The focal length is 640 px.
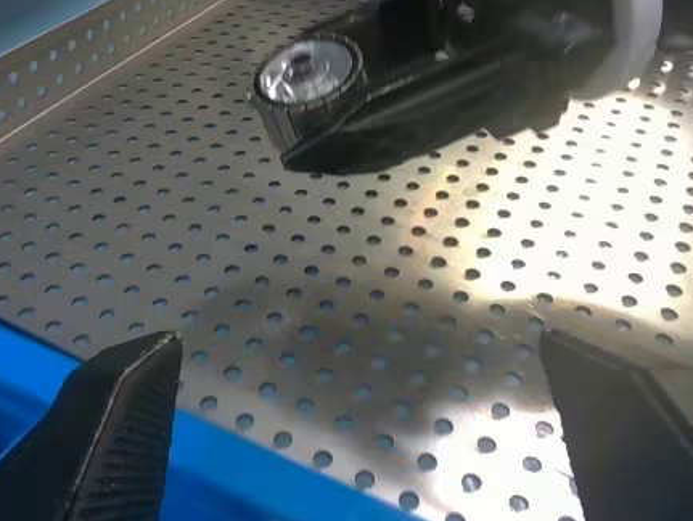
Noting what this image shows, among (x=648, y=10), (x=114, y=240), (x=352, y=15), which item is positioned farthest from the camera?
(x=114, y=240)

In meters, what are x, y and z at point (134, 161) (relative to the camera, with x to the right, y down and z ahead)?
(-0.117, -0.054, 0.342)

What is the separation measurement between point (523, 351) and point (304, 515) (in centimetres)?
13.5

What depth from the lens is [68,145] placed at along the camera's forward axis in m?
0.351

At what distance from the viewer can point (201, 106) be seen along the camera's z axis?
15.11 inches

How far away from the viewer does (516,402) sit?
227 millimetres

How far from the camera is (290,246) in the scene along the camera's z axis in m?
0.289

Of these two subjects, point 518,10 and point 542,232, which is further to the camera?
point 542,232

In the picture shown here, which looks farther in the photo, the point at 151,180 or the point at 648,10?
the point at 151,180

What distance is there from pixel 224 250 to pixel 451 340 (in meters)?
0.109

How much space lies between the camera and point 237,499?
144mm

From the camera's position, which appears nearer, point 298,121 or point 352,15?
point 298,121

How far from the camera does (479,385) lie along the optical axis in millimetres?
233

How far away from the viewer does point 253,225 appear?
299 mm

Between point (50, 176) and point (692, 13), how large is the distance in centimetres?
29.5

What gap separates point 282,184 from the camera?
1.062ft

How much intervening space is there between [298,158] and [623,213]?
18.8 centimetres

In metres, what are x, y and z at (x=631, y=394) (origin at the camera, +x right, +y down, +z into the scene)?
(0.036, 0.017, 0.081)

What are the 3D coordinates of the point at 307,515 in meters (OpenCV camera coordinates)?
(-0.009, 0.058, 0.139)

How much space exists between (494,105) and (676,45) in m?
0.066

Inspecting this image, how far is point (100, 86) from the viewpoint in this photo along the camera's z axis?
40.0 cm

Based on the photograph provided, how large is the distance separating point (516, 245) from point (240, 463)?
187 mm

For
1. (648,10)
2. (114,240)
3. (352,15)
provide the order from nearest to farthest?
(648,10)
(352,15)
(114,240)
